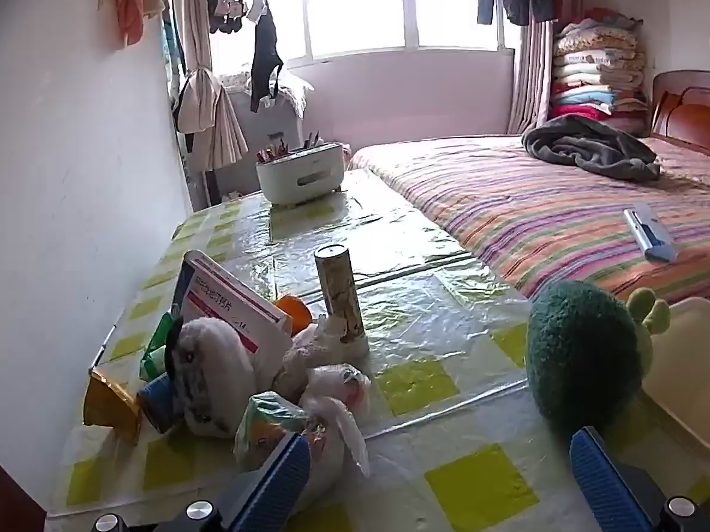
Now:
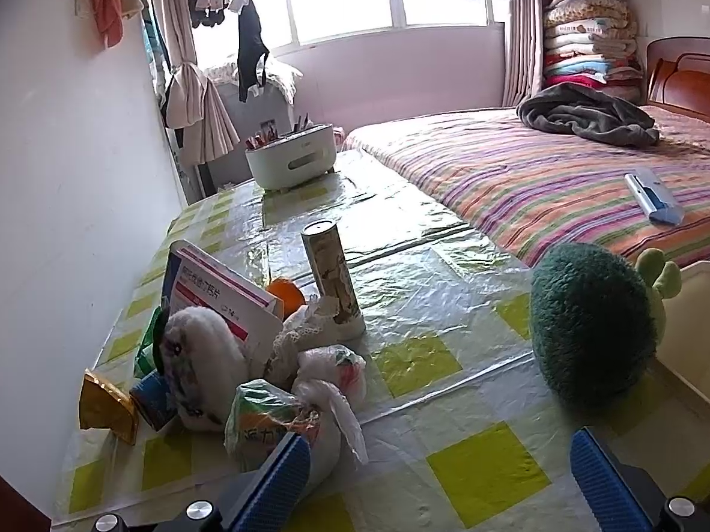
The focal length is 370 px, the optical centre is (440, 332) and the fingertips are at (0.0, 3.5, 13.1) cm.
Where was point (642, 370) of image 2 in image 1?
[628, 401]
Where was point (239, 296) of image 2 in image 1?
[251, 310]
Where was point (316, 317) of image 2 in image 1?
[325, 336]
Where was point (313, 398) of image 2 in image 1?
[320, 412]
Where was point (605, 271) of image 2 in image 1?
[598, 309]
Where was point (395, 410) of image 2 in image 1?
[396, 428]
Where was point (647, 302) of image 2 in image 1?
[635, 339]
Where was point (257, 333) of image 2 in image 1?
[266, 347]
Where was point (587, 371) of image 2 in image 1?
[576, 401]
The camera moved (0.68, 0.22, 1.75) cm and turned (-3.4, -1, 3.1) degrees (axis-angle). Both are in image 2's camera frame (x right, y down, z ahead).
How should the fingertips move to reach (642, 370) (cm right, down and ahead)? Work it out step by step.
Match in image 1: (628, 401)
Lens distortion: too large to triangulate
Depth ≈ 19.2 cm
Right of the camera ≈ 11.8 cm
Down from the camera ≈ 2.2 cm
From the fingertips = (right, down, depth) − fingertips = (11.8, 2.2, 19.2) − (0.0, 3.5, 13.1) = (11.8, -1.3, 6.1) cm
Between the fingers? no
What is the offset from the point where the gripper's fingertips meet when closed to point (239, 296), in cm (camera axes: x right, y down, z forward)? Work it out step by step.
Match in image 1: (251, 310)
Lens distortion: too large to triangulate
Depth ≈ 26.1 cm
Right of the camera ≈ -15.8 cm
Down from the camera ≈ -2.9 cm
From the fingertips = (right, down, depth) − fingertips = (-15.8, -2.9, 26.1) − (0.0, 3.5, 13.1) = (-15.8, -6.4, 13.0) cm
Between the fingers? no
